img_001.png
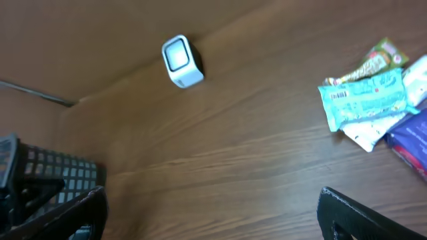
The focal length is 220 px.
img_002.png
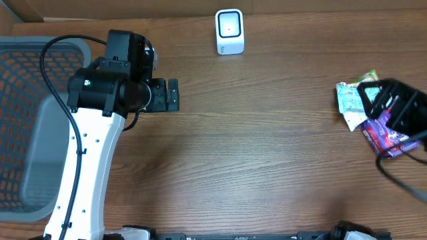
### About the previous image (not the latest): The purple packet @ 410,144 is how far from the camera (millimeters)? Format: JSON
{"estimate_mm": 319}

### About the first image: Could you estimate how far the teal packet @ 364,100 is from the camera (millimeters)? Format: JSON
{"estimate_mm": 361}

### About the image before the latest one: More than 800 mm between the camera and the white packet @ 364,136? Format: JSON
{"estimate": false}

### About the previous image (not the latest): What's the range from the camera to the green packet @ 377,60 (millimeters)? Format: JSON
{"estimate_mm": 375}

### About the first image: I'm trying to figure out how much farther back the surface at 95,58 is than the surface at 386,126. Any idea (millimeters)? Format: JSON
{"estimate_mm": 415}

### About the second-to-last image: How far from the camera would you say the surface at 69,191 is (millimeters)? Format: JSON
{"estimate_mm": 615}

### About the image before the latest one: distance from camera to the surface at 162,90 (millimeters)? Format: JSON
{"estimate_mm": 722}

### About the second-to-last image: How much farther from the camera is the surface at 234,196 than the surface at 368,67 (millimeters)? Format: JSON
{"estimate_mm": 117}

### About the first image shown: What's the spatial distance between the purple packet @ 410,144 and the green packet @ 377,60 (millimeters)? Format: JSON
{"estimate_mm": 152}

